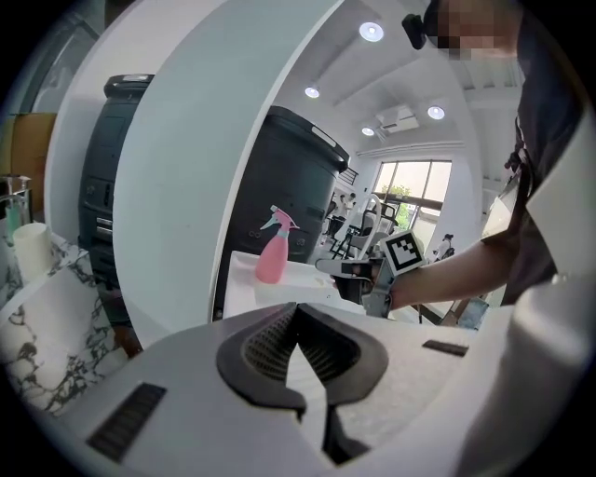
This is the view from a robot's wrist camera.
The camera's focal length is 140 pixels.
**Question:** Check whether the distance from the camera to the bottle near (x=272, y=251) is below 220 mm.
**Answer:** no

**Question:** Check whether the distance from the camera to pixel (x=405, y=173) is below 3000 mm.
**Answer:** no

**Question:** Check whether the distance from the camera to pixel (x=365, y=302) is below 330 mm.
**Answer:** yes

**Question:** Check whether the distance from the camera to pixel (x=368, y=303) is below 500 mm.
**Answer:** yes

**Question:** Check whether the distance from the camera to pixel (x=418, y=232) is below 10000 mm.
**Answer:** yes

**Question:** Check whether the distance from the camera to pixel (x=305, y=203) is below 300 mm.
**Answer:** no

